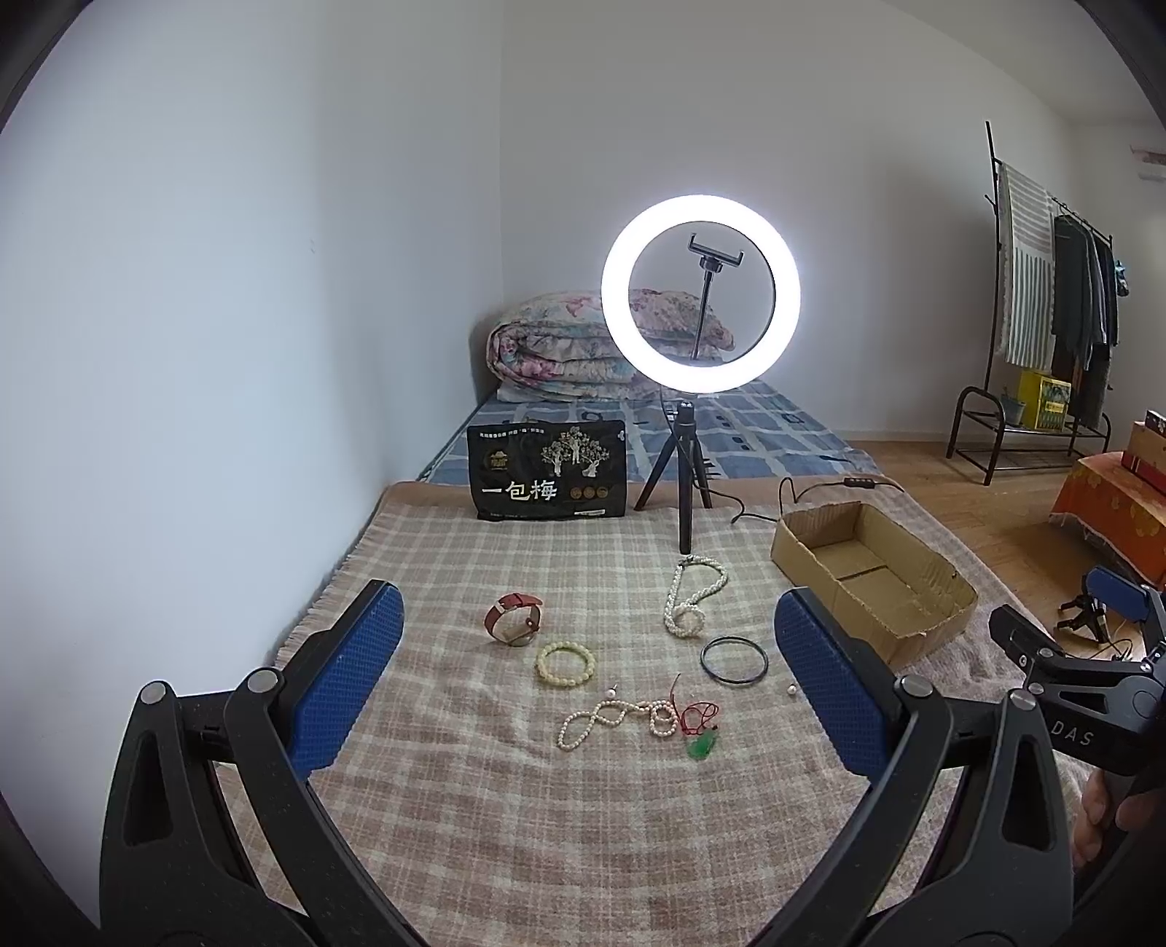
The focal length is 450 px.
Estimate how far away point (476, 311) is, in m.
1.321
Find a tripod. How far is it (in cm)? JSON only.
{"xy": [682, 442], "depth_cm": 61.1}
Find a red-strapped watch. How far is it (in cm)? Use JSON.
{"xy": [516, 599], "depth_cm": 43.5}
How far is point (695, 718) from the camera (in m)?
0.343
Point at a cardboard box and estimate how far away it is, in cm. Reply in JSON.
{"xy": [896, 596], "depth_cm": 44.8}
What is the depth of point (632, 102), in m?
1.361
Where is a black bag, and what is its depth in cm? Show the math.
Position in the image: (528, 468)
Opposite edges: (469, 471), (626, 467)
Apparent size = √((626 - 469)² + (471 - 467)²) = 157 px
Actual size ≈ 23.3 cm
Distance = focal length · actual size / apparent size = 450 · 23.3 / 157 = 66.8 cm
